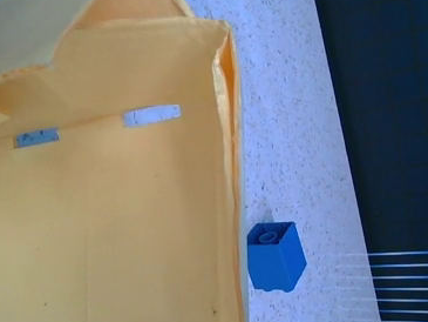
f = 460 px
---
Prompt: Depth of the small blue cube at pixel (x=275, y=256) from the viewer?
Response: about 12.2in

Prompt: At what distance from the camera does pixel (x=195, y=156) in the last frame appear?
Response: about 5.1in

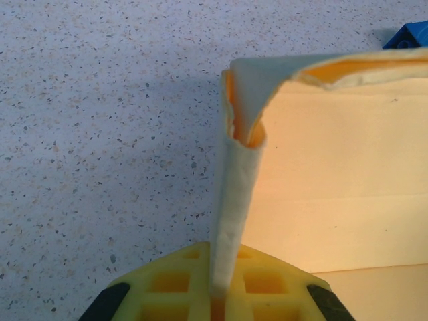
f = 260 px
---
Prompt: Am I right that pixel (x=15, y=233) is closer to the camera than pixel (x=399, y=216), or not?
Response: no

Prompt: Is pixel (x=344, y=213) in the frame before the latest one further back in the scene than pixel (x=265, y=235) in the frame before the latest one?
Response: yes

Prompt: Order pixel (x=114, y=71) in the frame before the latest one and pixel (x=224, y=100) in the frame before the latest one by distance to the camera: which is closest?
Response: pixel (x=224, y=100) in the frame before the latest one

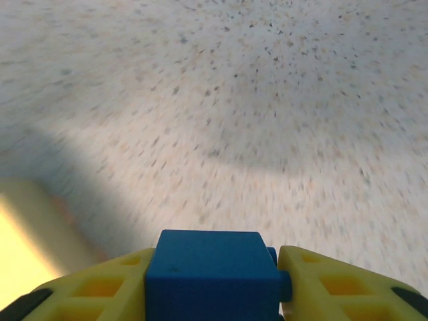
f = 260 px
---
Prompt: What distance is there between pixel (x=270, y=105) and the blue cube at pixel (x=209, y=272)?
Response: about 4.9in

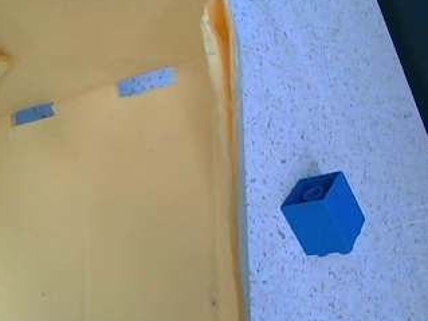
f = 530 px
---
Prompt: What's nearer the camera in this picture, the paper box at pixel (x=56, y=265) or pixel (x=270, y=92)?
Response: the paper box at pixel (x=56, y=265)

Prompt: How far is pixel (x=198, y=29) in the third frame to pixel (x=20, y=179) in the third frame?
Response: about 5.9in

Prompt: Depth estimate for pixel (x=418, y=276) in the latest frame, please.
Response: about 17.7in

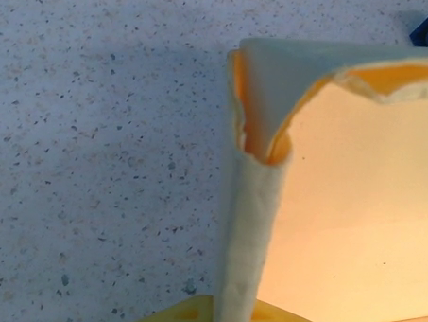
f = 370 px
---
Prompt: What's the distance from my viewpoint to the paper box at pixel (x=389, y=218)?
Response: about 4.0in

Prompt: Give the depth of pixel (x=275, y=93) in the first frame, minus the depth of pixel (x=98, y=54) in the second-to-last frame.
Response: 10.8in

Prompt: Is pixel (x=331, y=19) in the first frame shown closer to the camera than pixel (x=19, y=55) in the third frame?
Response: no

